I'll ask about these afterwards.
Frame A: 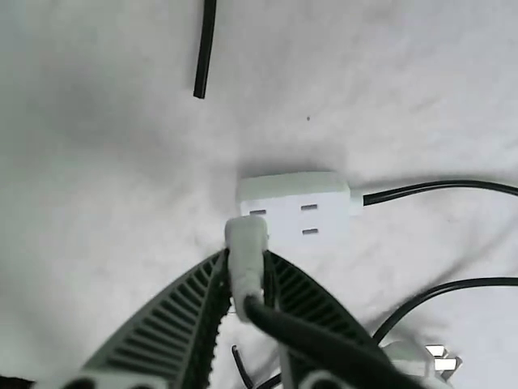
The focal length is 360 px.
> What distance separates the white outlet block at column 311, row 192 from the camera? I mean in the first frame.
Around 179 mm
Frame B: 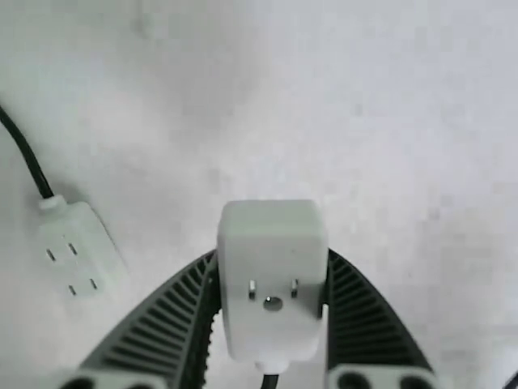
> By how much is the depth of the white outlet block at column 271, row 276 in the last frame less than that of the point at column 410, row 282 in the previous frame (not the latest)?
105 mm
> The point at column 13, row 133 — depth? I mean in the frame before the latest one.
Around 178 mm
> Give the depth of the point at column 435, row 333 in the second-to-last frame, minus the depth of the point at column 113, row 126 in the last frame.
43 mm
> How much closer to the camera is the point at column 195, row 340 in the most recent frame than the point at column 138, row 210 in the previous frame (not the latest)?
107 mm
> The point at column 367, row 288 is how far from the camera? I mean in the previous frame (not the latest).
Around 215 mm
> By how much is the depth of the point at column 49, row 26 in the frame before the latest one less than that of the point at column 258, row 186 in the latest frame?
39 mm
